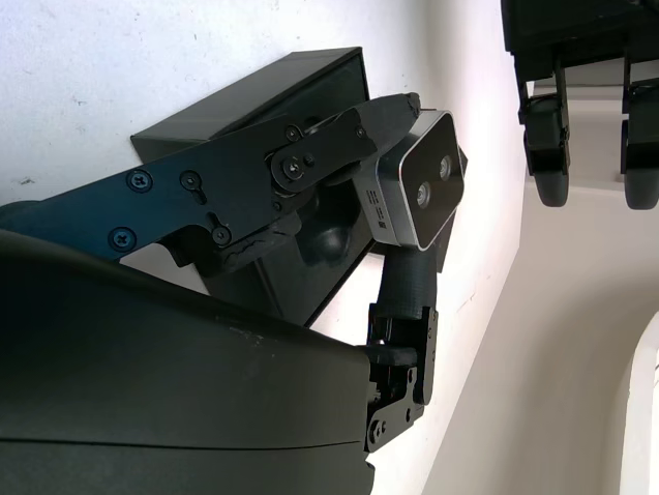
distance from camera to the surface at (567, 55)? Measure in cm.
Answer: The camera is 23.1 centimetres from the surface at (567, 55).
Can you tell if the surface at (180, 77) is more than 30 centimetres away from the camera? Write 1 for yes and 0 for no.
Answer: 0
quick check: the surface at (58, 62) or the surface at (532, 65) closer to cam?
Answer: The surface at (58, 62), I think.
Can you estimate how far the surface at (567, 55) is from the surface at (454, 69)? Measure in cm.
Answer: That's roughly 14.7 centimetres.
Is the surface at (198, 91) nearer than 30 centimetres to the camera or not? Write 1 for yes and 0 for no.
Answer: 1
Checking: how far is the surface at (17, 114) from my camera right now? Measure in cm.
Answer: 10.3 centimetres, roughly.
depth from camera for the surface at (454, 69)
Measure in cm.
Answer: Looks like 36.7 centimetres.
